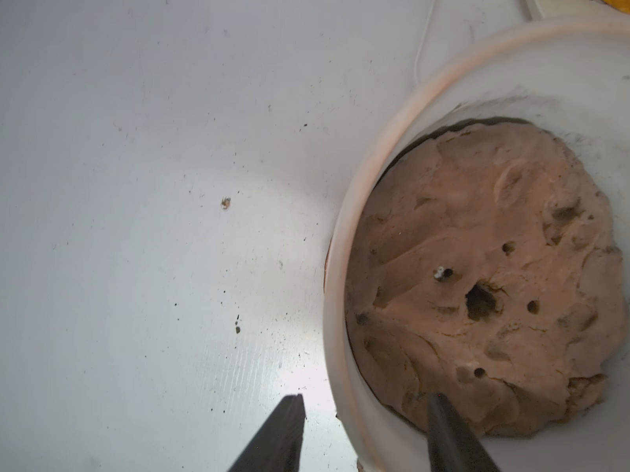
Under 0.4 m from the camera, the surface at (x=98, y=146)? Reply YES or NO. YES
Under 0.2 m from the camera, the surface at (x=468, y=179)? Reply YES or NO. YES
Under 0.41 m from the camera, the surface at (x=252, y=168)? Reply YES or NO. YES
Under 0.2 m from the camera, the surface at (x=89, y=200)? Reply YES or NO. NO
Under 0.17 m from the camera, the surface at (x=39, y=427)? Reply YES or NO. NO
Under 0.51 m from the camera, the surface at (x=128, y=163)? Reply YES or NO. YES
